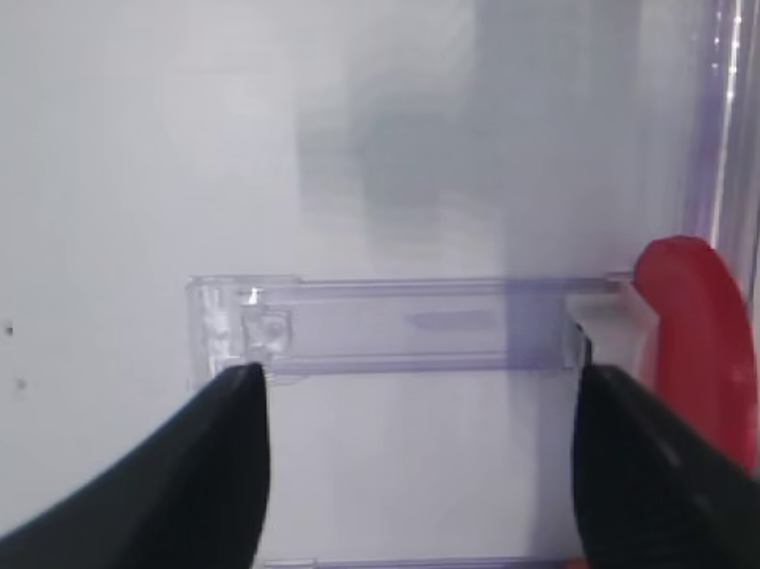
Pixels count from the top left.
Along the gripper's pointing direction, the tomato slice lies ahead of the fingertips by 7.2 centimeters.
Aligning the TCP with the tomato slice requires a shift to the right.
